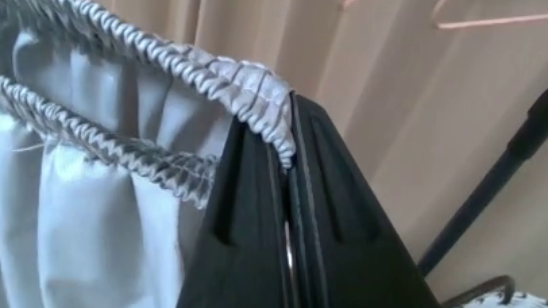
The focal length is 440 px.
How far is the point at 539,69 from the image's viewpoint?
0.706 m

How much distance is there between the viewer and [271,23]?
0.793 metres

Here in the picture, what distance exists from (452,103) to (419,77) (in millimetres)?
74

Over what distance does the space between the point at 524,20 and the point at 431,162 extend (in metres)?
0.309

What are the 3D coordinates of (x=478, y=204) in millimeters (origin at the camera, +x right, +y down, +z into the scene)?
(229, 56, 516)

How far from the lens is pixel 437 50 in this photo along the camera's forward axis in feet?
2.382

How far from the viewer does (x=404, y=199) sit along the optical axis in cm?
95.8

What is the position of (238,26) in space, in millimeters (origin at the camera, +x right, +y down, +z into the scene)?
(-69, -245, 834)

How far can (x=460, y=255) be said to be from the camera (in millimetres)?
860

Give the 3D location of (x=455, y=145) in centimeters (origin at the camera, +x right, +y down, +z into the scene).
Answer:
(33.0, -1.7, 82.7)

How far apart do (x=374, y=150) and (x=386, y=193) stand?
0.112 meters

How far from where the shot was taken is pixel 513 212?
0.884 metres

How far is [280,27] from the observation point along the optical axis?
783mm

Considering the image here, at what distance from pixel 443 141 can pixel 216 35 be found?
1.543 ft

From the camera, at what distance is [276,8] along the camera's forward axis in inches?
30.42

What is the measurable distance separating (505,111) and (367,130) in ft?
0.779

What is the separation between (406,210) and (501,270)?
0.214m

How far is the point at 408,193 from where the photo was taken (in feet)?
3.091
